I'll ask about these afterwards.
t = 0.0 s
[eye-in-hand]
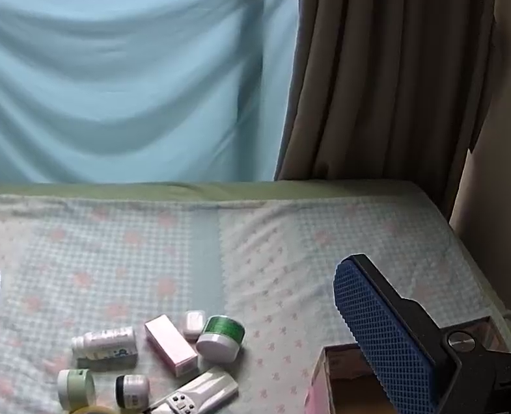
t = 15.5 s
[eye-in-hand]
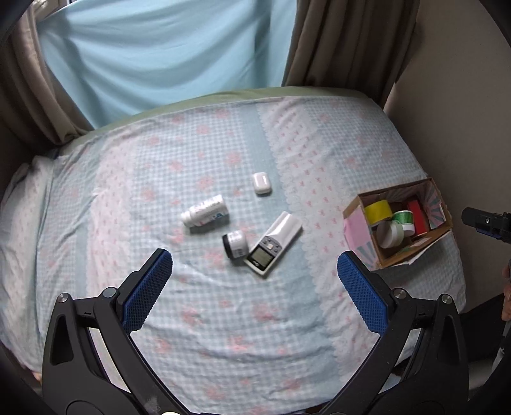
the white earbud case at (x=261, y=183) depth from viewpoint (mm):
499
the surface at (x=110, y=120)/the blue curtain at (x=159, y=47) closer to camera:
blue curtain at (x=159, y=47)
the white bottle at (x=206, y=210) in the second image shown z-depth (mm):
431
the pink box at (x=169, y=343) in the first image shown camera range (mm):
624
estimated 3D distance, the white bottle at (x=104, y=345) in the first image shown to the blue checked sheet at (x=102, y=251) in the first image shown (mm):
270
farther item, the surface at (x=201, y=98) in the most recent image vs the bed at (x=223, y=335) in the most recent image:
surface at (x=201, y=98) in the most recent image
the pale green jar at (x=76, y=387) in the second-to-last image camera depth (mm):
507
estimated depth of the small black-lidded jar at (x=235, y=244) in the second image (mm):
392
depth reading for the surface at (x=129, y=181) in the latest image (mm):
510
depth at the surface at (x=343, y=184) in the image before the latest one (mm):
1107
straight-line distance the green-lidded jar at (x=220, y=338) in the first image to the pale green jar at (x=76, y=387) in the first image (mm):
235
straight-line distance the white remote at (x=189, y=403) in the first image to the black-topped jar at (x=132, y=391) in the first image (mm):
89
